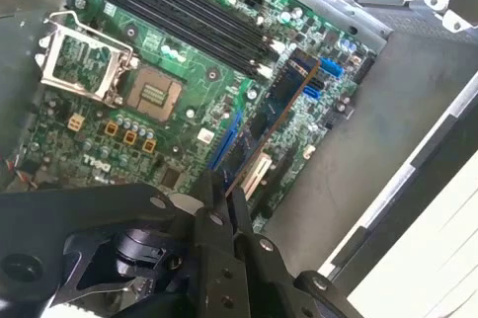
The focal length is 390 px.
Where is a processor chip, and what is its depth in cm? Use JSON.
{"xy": [156, 92], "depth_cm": 34.1}
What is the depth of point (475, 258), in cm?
47.7
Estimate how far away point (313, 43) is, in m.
0.326
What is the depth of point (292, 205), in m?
0.377
